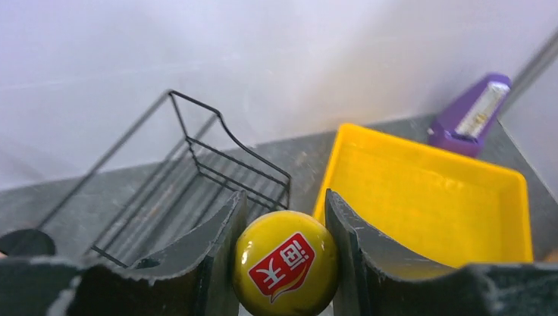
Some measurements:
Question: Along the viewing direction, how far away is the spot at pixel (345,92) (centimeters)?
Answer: 64.0

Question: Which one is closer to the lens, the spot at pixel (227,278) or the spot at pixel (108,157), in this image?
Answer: spot at pixel (227,278)

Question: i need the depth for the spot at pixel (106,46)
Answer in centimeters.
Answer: 44.9

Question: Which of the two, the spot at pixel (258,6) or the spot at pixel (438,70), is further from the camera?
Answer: spot at pixel (438,70)

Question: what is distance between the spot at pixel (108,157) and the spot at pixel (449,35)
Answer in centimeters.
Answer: 66.1

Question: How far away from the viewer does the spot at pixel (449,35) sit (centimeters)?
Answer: 57.3

